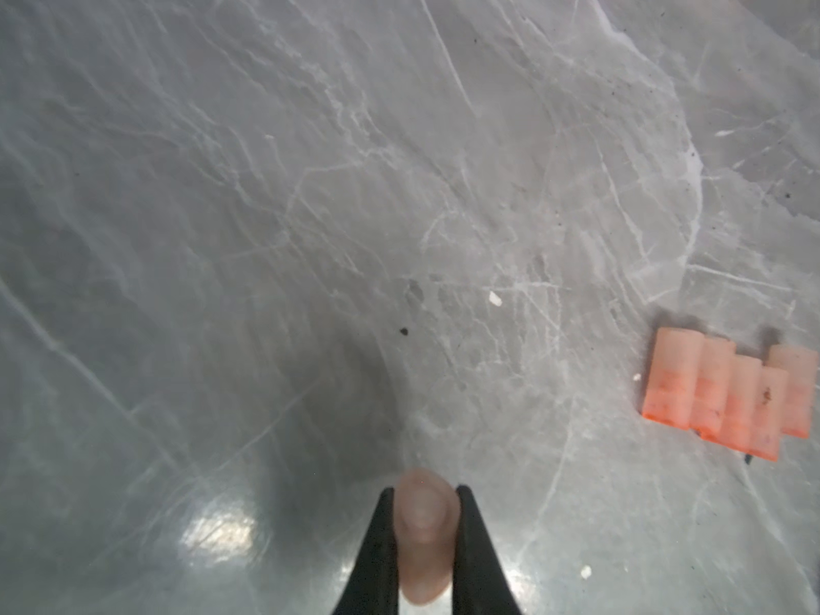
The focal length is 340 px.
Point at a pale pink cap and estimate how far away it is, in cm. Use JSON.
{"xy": [673, 374], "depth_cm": 13.4}
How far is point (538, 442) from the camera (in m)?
0.129
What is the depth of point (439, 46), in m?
0.129
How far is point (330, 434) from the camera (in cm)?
11.1
